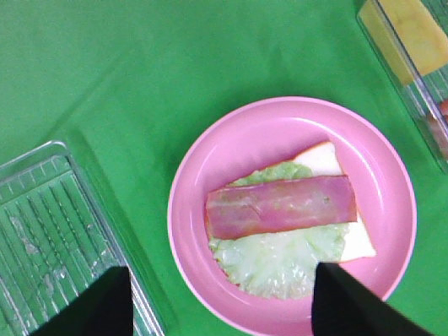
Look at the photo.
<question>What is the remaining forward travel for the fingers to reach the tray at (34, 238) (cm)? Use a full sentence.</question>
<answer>The remaining forward travel before the fingers are even with the tray at (34, 238) is 23.3cm.</answer>
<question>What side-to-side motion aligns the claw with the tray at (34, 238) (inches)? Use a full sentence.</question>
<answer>Seen from the wrist camera, the tray at (34, 238) is offset from the fingertips by 6.4in left.</answer>
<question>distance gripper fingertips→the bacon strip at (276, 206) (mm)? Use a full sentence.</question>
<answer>Measured at the fingertips, my distance to the bacon strip at (276, 206) is 233mm.</answer>
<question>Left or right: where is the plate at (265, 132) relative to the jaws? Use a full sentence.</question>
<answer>To bring the tool in line with the plate at (265, 132), nudge it right.</answer>
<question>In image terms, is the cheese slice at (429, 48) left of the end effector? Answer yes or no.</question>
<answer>No.</answer>
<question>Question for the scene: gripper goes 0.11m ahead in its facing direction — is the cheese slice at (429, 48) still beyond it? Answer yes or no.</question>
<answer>Yes.</answer>
